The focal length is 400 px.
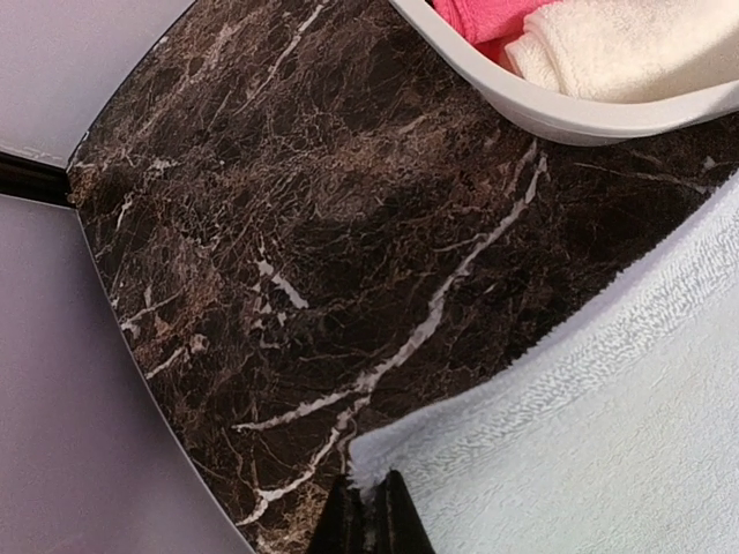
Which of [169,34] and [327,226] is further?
[169,34]

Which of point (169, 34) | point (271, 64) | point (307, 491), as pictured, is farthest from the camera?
point (169, 34)

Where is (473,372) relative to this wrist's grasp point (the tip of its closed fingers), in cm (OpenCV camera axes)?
(5.1, -1.0, 8.5)

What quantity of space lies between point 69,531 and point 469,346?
0.26m

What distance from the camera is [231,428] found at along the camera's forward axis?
0.22 meters

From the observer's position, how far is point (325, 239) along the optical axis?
20.5 cm

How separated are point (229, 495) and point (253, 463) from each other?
3.6cm

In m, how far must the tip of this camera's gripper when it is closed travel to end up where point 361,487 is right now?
0.01

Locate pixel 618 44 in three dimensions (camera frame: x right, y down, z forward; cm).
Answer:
(9.4, -8.5, 10.5)

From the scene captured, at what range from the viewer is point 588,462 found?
0.436 ft

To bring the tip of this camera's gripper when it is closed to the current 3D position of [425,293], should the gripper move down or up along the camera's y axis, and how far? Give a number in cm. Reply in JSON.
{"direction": "up", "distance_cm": 4.6}

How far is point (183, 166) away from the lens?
0.24 m

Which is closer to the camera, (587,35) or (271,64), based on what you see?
(587,35)

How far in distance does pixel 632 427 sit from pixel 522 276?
3.35 inches

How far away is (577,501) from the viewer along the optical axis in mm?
134

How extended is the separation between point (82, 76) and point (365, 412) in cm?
36.8

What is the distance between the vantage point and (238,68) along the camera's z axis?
233 mm

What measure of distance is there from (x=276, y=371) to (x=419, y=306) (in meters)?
0.09

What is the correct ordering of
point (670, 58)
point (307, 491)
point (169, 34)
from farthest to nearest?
point (169, 34) → point (307, 491) → point (670, 58)

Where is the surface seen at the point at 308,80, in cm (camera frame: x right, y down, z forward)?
(-3.0, -11.7, 21.5)

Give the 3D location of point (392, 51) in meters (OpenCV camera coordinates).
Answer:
(0.018, -0.128, 0.198)

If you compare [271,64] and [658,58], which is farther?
[271,64]

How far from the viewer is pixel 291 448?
0.677 ft

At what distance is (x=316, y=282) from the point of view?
8.10 inches

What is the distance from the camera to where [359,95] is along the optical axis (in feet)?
0.67

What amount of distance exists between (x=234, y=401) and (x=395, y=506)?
0.556ft

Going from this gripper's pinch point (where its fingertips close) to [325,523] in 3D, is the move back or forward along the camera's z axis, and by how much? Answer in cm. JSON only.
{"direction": "back", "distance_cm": 2.4}
